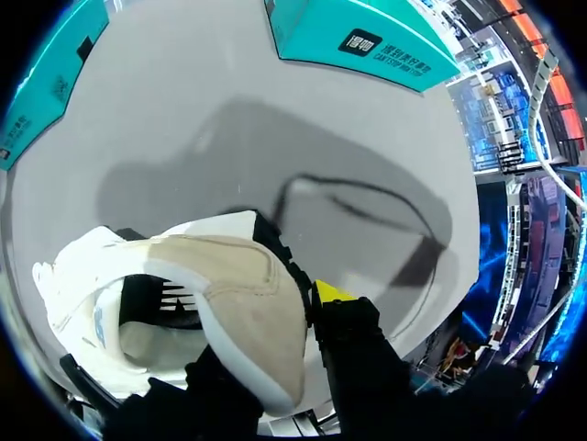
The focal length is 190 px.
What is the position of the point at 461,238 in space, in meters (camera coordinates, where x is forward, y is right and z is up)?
(0.379, 0.439, -0.072)

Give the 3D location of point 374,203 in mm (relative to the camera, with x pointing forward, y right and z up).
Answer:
(270, 113, 12)

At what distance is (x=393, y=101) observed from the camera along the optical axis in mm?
304

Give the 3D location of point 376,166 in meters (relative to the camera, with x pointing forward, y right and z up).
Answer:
(0.275, 0.120, 0.068)

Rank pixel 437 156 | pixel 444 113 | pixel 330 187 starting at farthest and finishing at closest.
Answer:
pixel 444 113 → pixel 437 156 → pixel 330 187

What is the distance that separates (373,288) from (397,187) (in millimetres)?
166

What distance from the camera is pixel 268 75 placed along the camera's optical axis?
225mm

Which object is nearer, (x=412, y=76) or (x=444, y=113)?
(x=412, y=76)

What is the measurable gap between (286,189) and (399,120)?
264 mm

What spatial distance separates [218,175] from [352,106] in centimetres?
22.5

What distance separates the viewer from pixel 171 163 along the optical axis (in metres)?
0.18

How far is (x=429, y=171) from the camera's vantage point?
0.33m

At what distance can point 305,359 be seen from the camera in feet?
0.74

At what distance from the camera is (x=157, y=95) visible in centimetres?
17.3

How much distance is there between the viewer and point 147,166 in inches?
6.80

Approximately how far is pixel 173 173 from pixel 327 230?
199 millimetres

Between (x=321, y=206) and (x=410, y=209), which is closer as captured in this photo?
(x=321, y=206)

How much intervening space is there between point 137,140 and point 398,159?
0.39 metres

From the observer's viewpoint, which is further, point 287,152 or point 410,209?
point 410,209

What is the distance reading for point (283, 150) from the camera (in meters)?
0.23

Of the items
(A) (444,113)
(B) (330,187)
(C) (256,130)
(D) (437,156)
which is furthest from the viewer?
(A) (444,113)

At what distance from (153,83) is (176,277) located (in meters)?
0.28

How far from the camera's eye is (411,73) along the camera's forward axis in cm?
26.8
